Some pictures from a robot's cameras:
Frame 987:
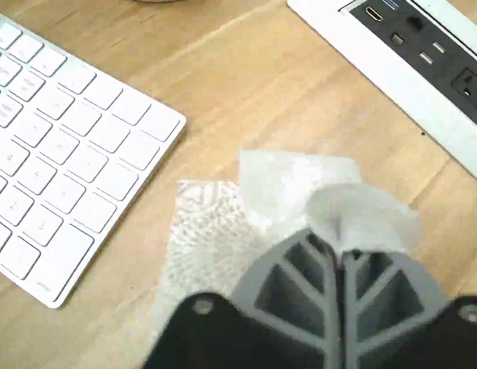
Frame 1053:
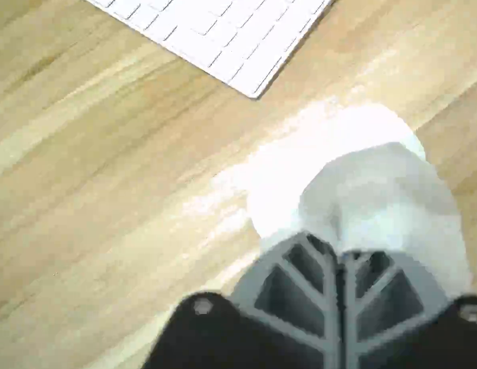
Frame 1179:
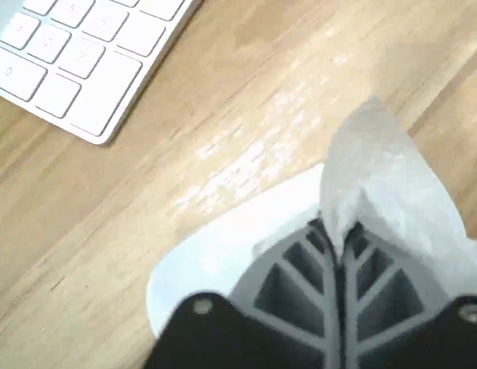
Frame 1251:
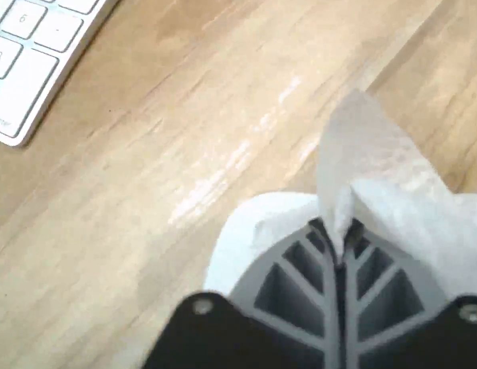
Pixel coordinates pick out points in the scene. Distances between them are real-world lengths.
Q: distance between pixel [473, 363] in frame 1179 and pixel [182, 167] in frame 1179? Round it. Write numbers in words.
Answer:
twelve centimetres
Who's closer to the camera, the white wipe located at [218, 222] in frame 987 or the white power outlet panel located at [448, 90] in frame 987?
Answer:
the white wipe
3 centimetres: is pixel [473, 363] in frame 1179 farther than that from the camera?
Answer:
yep
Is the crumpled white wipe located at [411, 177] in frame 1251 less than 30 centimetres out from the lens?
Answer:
yep
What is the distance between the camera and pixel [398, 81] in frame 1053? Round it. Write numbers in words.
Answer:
twenty-four centimetres
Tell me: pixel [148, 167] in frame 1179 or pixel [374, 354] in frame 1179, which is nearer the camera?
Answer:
pixel [374, 354] in frame 1179
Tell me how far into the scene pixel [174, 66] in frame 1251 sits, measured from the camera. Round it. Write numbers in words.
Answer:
fifteen centimetres
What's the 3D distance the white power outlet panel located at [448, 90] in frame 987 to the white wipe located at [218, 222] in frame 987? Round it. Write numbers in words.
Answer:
eighteen centimetres
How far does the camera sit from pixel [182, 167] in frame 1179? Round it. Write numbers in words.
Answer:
sixteen centimetres
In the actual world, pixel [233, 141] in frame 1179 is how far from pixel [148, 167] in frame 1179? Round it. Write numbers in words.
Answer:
three centimetres
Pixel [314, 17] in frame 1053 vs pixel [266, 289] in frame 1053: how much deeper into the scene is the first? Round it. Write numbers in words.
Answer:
seventeen centimetres
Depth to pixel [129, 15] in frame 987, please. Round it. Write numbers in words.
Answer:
twenty-six centimetres
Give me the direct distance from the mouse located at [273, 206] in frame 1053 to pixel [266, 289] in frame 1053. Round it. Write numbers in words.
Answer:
fifteen centimetres
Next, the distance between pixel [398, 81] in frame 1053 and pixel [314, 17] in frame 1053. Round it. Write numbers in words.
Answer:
eight centimetres
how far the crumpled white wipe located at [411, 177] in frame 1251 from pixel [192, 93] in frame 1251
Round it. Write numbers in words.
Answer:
nine centimetres
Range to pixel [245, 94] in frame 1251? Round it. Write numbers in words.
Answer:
fifteen centimetres
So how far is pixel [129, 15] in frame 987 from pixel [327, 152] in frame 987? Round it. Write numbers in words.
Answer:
sixteen centimetres
